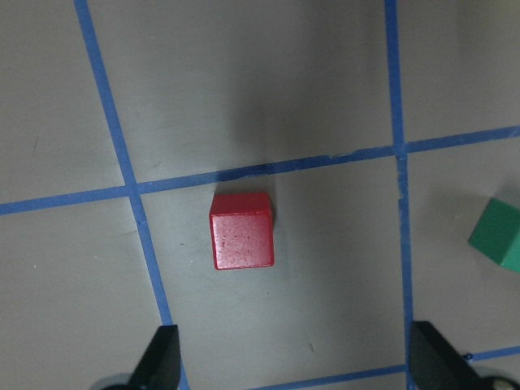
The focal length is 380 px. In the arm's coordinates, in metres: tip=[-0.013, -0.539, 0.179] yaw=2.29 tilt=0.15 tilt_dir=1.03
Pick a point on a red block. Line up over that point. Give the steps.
Red block: at (240, 217)
Where the gripper would land: (271, 226)
Gap right in the image ≈ -0.022 m
Gap up in the image ≈ 0.008 m
Image right, in the arm's axes = (cos(yaw), sin(yaw)) = (cos(2.29), sin(2.29)) = (-0.659, 0.752)
Image up, in the arm's axes = (-sin(yaw), cos(yaw)) = (-0.752, -0.659)
Move = gap right × image right + gap up × image up = -0.022 × (-0.659, 0.752) + 0.008 × (-0.752, -0.659) = (0.008, -0.022) m
Goal = tip + move = (-0.013, -0.539) + (0.008, -0.022) = (-0.005, -0.561) m
Length of the move = √(0.008² + (-0.022)²) = 0.023 m
Lined up before moving (within 0.02 m)? 0.023 ≥ 0.02, so no
